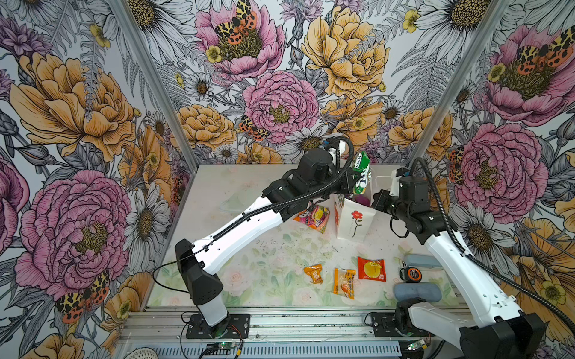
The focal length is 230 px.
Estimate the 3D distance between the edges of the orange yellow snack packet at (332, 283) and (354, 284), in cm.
7.9
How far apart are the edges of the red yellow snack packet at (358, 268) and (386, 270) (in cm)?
10.5
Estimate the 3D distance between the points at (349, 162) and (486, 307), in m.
0.358
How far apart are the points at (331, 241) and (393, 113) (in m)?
0.646
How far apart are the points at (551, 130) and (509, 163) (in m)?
0.138
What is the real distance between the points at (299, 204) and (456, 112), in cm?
87.2
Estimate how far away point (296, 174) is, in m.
0.507
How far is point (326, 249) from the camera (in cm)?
93.5
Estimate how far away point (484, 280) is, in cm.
43.5
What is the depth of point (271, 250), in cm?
92.2
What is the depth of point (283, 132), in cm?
110.3
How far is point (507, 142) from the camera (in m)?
0.724
